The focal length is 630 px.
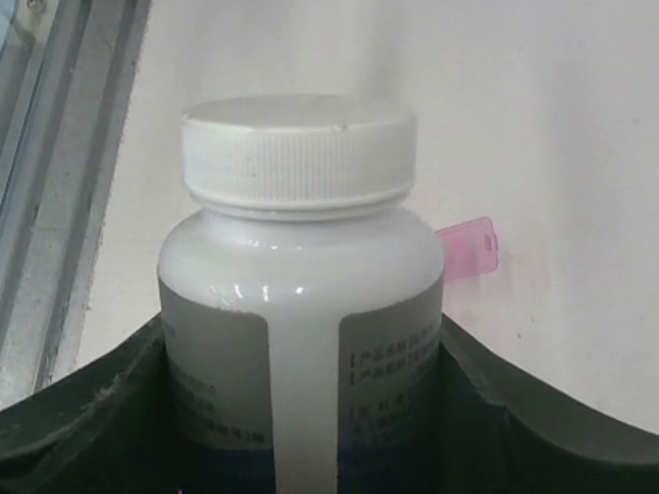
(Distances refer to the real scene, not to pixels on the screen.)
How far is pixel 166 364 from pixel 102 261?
0.245m

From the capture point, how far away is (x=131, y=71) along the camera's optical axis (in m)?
0.386

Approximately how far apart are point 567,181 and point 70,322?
28.6 cm

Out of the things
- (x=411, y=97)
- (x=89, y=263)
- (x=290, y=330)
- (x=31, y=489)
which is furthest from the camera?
(x=411, y=97)

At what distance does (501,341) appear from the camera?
12.81 inches

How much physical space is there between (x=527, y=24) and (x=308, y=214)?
0.362 metres

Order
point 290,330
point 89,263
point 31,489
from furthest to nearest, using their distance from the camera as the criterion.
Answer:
point 89,263, point 290,330, point 31,489

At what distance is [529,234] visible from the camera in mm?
348

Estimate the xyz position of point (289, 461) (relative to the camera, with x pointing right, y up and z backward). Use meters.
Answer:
(-0.006, -0.034, -0.099)

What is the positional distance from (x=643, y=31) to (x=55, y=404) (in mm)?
425

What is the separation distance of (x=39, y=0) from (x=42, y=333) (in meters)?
0.228

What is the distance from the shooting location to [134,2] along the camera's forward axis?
40.8cm

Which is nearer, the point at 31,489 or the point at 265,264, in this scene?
the point at 31,489

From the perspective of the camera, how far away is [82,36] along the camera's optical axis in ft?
1.312

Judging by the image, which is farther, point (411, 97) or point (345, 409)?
point (411, 97)

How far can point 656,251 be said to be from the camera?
1.131 ft

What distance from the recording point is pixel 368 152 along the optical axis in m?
0.092

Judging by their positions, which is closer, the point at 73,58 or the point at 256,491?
the point at 256,491

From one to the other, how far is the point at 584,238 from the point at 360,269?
0.287 meters

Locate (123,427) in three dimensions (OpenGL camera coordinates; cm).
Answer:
(-3.0, -2.6, -8.9)

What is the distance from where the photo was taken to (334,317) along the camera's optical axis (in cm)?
9.2

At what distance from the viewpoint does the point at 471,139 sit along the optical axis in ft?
1.211

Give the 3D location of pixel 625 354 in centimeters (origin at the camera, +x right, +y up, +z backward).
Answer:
(15.2, -5.5, -32.4)
